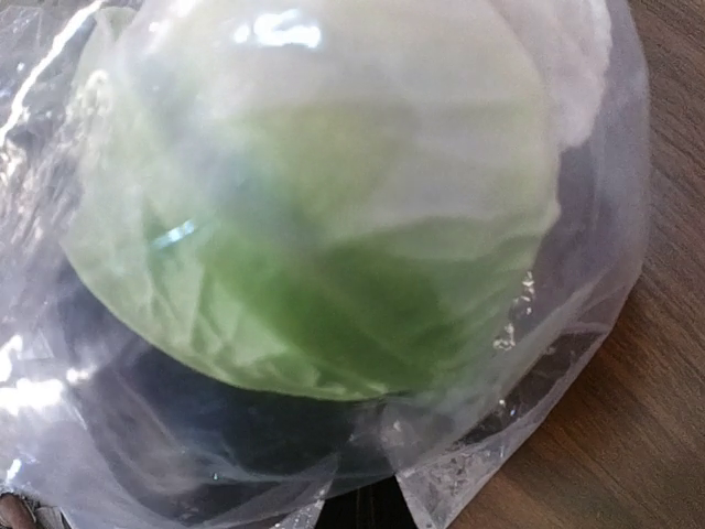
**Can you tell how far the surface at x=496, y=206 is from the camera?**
3.4 in

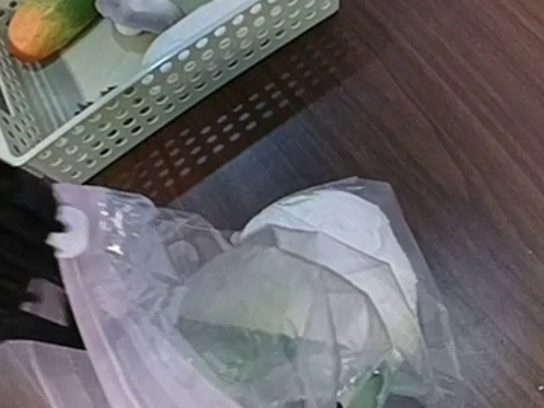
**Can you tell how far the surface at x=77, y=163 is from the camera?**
14.2 in

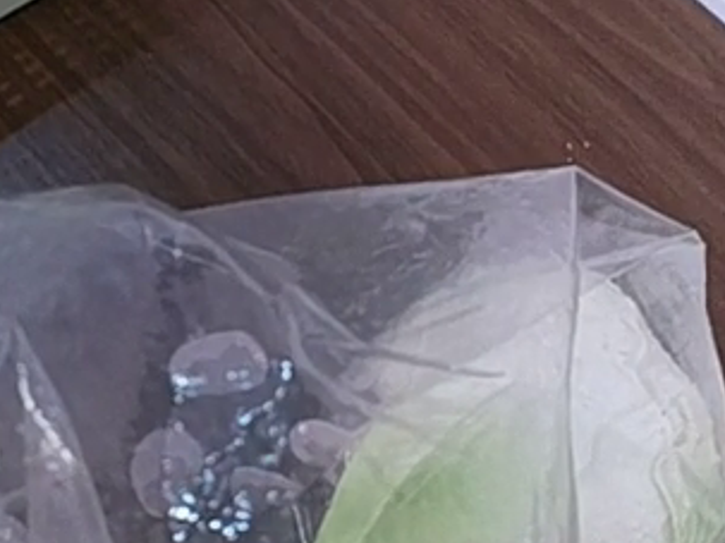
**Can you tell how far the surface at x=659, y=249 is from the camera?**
13.0 in

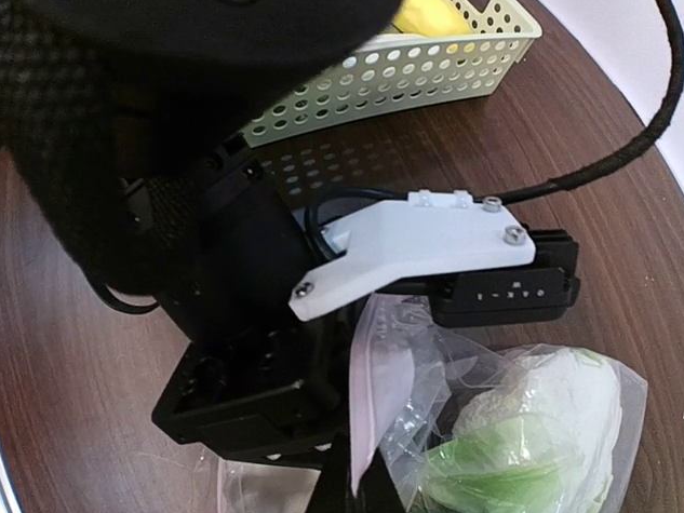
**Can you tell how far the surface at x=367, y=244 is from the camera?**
4.0 in

